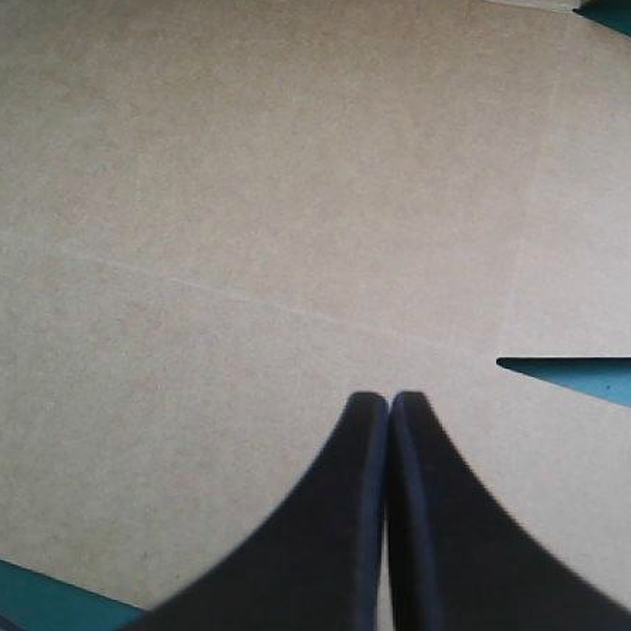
up or down, gripper frame, gripper line to the lid at (284, 163), how far
Answer:
0.007 m up
How far forward is the lid at (284, 163), measured from the fingertips along where the gripper points?
a: 0.182 m
b: 0.322 m
Answer:
a: 0.182 m
side-to-side offset of the lid at (284, 163) from fingertips
a: 0.042 m left
b: 0.042 m right
Answer:
a: 0.042 m left
